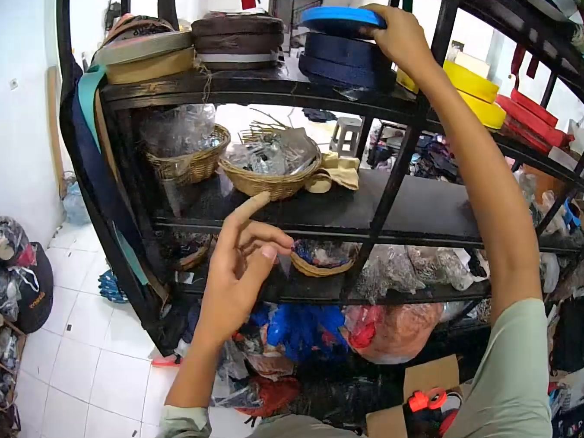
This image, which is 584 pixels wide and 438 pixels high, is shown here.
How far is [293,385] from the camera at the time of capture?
1199 mm

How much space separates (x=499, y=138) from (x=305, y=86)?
1.196 feet

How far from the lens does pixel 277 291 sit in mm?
745

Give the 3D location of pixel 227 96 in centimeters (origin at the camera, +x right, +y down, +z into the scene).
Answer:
(-9.0, -17.3, 34.0)

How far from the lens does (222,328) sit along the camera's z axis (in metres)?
0.247

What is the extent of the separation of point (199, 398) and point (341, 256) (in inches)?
19.42

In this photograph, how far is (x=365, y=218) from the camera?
554mm

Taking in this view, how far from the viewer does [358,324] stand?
0.739 meters

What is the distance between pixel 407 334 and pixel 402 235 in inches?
17.67

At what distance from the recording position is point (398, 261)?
0.758m

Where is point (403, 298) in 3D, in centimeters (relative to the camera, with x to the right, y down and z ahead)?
(35.6, 25.0, 77.4)

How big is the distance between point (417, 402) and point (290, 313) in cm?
60.2

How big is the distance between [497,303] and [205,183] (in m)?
0.583

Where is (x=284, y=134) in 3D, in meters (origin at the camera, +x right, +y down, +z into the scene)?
(-0.016, -0.188, 0.575)

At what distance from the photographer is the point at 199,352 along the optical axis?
0.859 ft

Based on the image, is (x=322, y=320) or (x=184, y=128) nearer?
(x=184, y=128)

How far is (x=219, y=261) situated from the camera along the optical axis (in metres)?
0.252

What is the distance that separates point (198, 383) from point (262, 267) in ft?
0.630

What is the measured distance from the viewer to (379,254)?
2.214 ft
